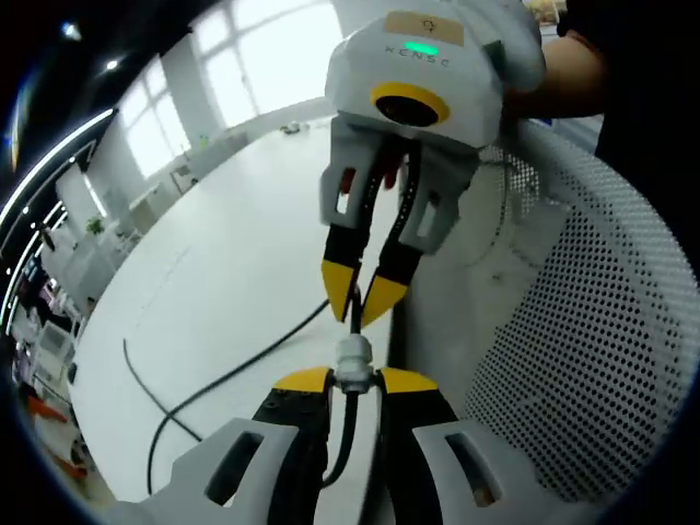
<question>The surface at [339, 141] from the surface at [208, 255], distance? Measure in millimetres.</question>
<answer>Approx. 505 millimeters</answer>
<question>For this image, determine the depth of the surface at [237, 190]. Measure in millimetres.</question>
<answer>Approx. 743 millimeters</answer>
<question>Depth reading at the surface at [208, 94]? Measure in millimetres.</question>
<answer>Approx. 1704 millimeters</answer>
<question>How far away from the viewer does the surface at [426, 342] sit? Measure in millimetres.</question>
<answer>Approx. 245 millimeters</answer>
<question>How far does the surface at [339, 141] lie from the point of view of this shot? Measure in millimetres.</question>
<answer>Approx. 110 millimeters</answer>
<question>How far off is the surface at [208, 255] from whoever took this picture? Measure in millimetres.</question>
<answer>Approx. 478 millimeters</answer>
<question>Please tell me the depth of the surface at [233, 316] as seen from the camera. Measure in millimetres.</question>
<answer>Approx. 328 millimeters</answer>
